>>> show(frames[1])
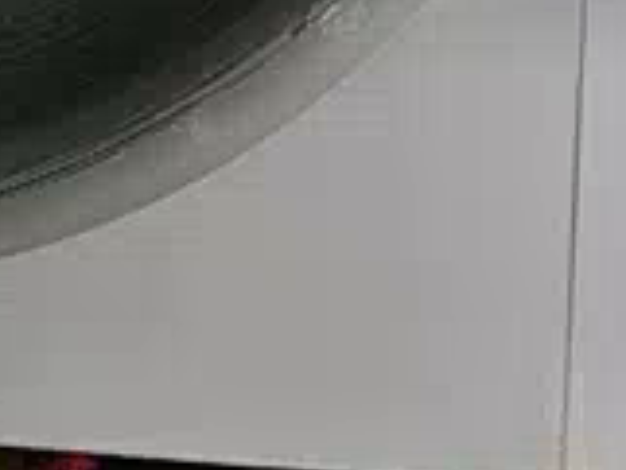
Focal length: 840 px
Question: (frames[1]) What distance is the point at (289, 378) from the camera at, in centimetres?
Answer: 42.0

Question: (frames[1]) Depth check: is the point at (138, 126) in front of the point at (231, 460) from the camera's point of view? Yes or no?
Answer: Yes

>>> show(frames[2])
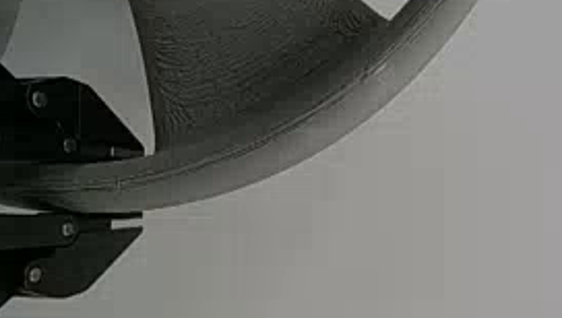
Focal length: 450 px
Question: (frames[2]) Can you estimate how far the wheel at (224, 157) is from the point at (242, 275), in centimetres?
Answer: 17.9

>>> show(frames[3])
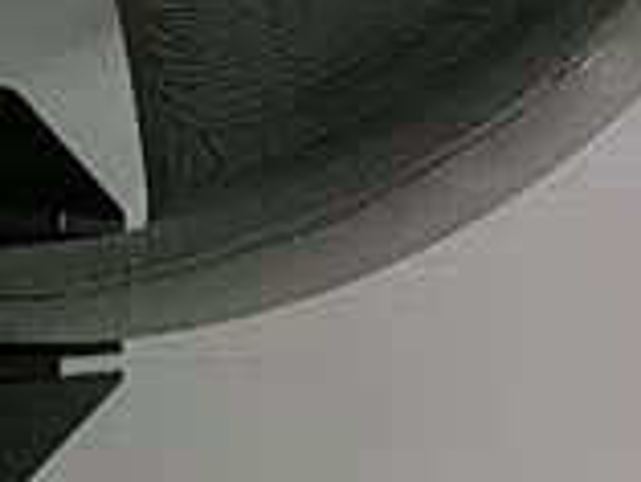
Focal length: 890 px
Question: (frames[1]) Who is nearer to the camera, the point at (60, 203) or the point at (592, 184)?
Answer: point at (60, 203)

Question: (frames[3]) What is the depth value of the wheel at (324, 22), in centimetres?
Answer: 14.4

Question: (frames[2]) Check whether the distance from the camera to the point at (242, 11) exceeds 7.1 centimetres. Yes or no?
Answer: Yes

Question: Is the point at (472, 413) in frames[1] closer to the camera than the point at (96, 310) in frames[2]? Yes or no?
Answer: No

